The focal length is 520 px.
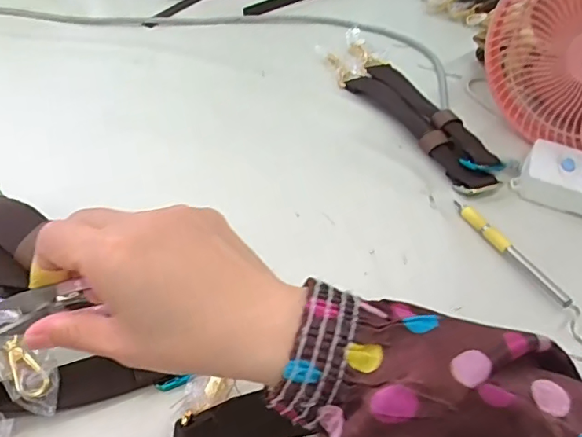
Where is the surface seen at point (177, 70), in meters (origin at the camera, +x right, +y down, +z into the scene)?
(-0.141, -0.183, 0.644)

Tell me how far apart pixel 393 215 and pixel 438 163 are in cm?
9.5

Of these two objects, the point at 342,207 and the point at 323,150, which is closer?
the point at 342,207

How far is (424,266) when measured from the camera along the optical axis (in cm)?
44.2

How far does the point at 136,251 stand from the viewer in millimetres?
220

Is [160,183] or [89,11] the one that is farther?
[89,11]

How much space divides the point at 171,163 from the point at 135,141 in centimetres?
5.5

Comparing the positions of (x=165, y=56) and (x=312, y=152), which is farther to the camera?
(x=165, y=56)

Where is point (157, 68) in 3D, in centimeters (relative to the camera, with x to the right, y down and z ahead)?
(-16.5, -18.5, 64.7)

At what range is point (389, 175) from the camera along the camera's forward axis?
0.522 meters

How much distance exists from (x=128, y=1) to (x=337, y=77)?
32.8 centimetres

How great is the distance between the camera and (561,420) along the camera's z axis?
0.724ft

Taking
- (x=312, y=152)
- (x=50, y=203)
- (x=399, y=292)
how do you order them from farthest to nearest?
(x=312, y=152), (x=50, y=203), (x=399, y=292)

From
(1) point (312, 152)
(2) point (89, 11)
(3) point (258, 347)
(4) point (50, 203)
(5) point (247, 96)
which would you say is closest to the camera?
(3) point (258, 347)

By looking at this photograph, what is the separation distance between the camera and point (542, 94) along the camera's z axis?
0.575m

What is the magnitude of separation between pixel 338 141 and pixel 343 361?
0.368 meters

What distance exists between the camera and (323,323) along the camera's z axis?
0.223 metres

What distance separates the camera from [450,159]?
1.756 ft

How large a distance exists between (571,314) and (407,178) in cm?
19.3

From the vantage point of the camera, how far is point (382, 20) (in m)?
0.790

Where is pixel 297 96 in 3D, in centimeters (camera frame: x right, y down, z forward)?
(0.7, -14.0, 60.0)

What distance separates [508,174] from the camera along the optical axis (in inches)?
21.22

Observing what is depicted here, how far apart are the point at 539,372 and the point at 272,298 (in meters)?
0.126
